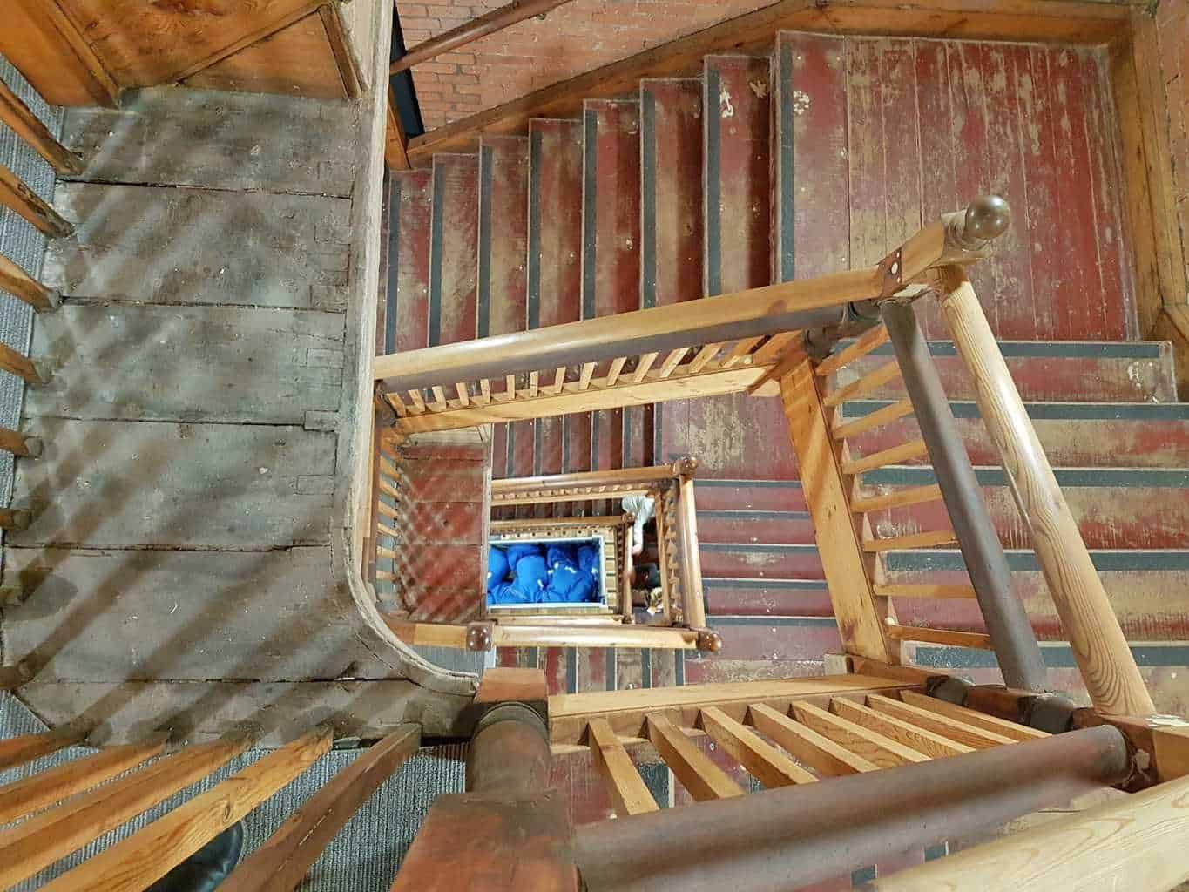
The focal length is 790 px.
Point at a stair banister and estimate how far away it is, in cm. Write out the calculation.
Location: (1044, 513)
Edge pixels: (948, 266), (1126, 712)
Size in pixels = sqrt((1126 - 948)^2 + (712 - 266)^2) = 480 px
Real size ≈ 106.6 cm
Depth = focal length * real size / size in pixels = 790 * 106.6 / 480 = 175.4 cm
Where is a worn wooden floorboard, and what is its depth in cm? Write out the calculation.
Location: (241, 709)
Edge pixels: (20, 695), (462, 706)
Size in pixels = sqrt((462 - 20)^2 + (706 - 695)^2) = 442 px
Real size ≈ 93.6 cm
Depth = focal length * real size / size in pixels = 790 * 93.6 / 442 = 167.3 cm
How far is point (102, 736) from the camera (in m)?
1.634
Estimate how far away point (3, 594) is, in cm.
161.1
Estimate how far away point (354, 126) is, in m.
1.813
